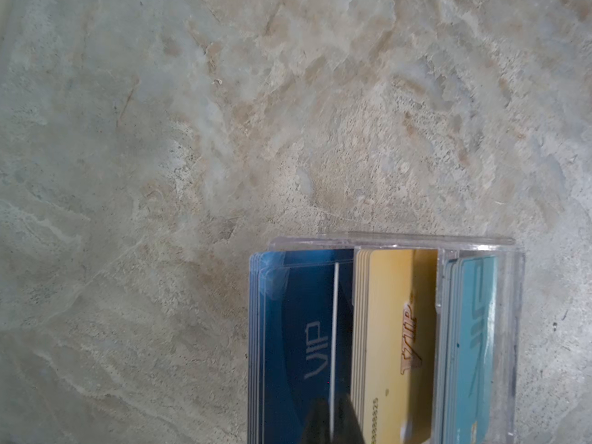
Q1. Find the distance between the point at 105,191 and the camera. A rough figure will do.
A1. 22 cm

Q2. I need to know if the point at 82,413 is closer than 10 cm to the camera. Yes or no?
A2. No

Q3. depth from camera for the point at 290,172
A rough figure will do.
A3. 18 cm

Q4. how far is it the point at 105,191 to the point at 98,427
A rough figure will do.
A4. 15 cm

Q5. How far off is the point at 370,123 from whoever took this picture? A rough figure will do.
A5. 17 cm

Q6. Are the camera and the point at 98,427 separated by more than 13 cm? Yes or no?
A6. Yes

